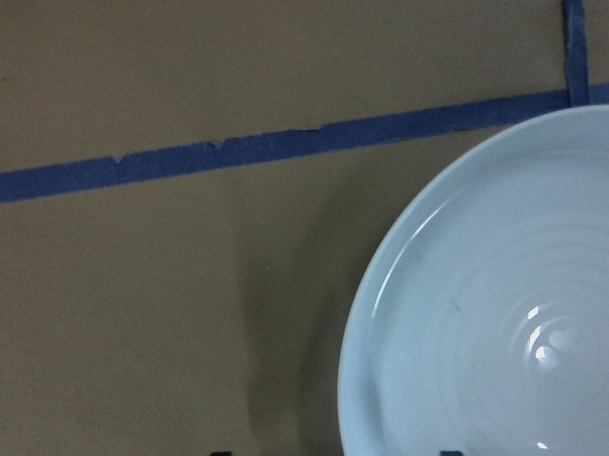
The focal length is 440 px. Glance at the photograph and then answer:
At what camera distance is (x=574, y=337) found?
0.17 meters

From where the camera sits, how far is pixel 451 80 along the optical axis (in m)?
0.16

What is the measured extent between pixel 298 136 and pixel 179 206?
4.8cm

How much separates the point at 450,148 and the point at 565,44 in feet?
0.20

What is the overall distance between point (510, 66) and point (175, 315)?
15.3cm

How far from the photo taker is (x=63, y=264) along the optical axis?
5.93 inches

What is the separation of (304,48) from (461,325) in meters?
0.12

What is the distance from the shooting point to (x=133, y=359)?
0.516ft

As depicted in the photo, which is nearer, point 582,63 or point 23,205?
point 23,205

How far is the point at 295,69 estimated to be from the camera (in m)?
0.15

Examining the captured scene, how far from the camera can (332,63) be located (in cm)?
15.6

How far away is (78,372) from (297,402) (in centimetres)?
7.9

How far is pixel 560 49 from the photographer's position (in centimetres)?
16.6

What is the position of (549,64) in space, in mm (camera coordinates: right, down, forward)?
(92, -63, 166)

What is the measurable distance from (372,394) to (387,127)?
0.323ft

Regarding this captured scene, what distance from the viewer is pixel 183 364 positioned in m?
0.16

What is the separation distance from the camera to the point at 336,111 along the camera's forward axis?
158 millimetres

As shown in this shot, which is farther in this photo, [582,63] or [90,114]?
[582,63]

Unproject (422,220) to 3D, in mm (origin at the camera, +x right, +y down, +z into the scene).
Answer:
(42, -4, 159)

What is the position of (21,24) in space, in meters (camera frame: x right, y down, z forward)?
(-0.091, -0.067, 0.141)

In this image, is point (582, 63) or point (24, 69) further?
point (582, 63)
